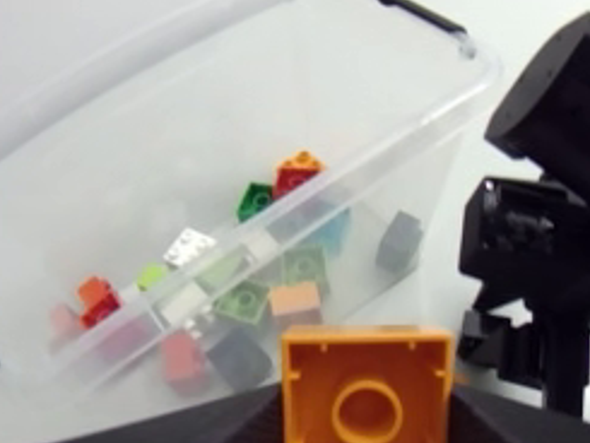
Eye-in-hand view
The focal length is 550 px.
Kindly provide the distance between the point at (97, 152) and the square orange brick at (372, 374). About 290 millimeters
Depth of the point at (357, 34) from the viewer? About 341 millimeters
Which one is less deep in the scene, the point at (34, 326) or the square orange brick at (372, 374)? The square orange brick at (372, 374)
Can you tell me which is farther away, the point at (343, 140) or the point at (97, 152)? The point at (343, 140)
